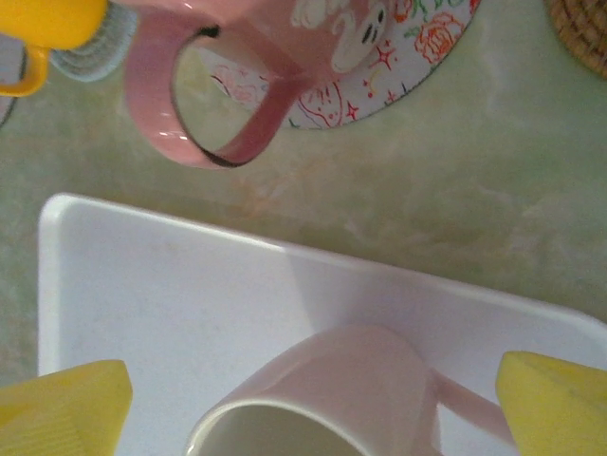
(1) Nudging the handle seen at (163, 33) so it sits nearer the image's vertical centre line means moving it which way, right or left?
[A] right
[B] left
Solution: A
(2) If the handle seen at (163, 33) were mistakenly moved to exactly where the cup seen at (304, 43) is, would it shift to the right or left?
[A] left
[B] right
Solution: B
